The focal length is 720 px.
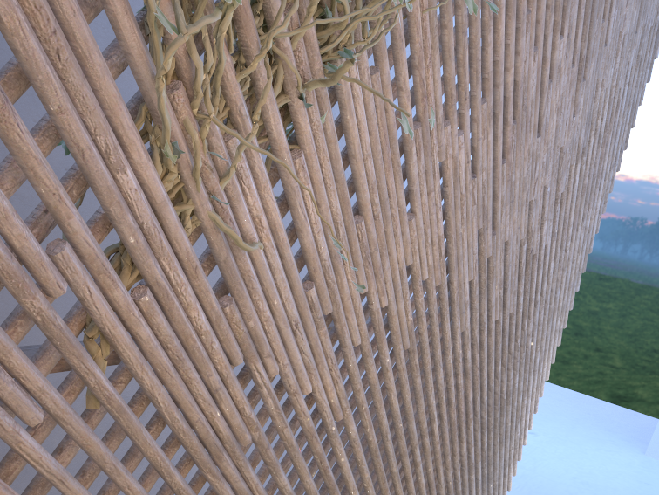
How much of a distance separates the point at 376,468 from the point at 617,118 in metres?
2.49

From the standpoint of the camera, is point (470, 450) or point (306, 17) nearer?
point (306, 17)

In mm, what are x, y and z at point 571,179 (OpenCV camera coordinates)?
(1108, -287, 3604)

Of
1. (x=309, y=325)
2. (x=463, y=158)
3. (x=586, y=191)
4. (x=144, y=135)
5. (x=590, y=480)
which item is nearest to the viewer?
(x=144, y=135)

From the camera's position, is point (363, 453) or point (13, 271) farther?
point (363, 453)

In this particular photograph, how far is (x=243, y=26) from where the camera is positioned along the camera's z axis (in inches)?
54.1

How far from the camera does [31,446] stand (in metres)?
1.07

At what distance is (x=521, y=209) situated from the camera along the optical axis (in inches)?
120

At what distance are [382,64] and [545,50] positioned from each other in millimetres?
1186

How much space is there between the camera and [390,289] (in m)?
2.11

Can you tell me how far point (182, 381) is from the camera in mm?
1375

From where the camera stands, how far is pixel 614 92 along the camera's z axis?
153 inches

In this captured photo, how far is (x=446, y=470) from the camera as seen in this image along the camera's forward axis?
3184 millimetres

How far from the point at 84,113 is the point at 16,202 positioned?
170 cm

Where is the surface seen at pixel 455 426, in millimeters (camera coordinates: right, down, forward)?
(546, 732, 3055)

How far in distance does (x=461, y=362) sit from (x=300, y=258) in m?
1.30

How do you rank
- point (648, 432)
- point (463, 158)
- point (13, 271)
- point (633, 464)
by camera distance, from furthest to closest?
point (648, 432), point (633, 464), point (463, 158), point (13, 271)

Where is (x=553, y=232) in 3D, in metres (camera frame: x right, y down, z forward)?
(1.05, -0.06, 3.62)

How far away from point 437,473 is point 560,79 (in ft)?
5.15

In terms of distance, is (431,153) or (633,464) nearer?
(431,153)

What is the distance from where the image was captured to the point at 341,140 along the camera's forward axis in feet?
13.3

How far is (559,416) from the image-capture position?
367 inches

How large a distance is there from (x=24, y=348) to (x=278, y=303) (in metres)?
0.55
